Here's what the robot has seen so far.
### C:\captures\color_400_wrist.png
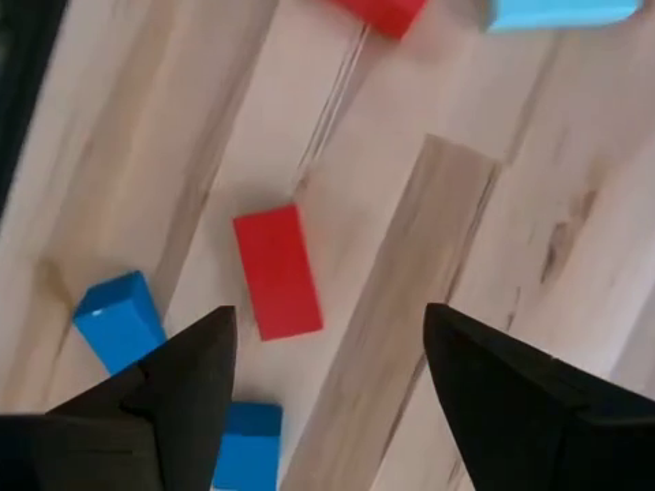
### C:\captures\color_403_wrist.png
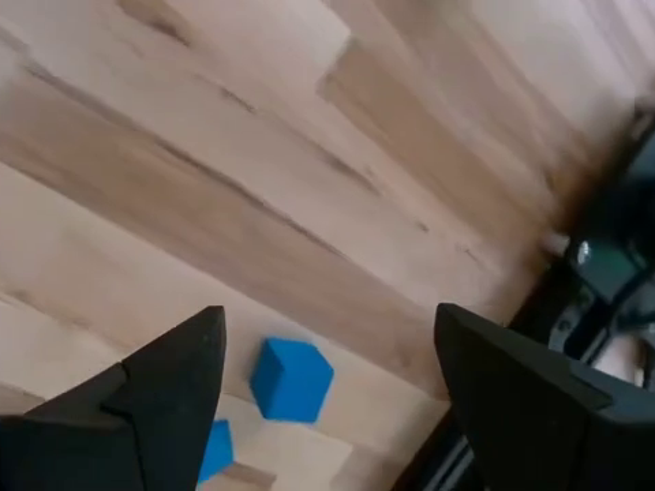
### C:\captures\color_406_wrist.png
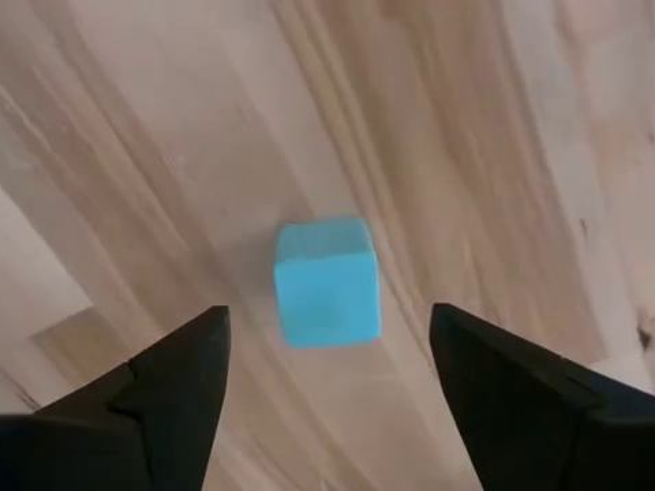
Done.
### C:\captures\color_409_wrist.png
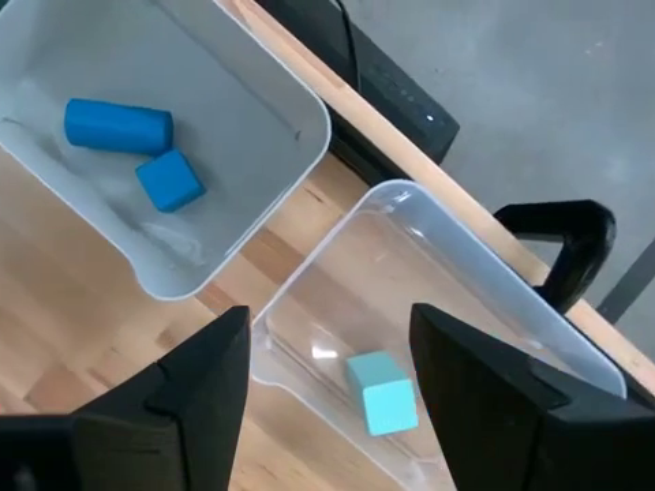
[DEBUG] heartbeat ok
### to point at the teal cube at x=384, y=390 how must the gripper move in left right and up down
0.042m right / 0.116m down.

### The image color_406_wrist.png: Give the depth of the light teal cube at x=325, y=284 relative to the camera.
Roughly 0.127m.

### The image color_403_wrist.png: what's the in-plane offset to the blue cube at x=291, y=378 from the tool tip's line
0.012m left / 0.079m down.

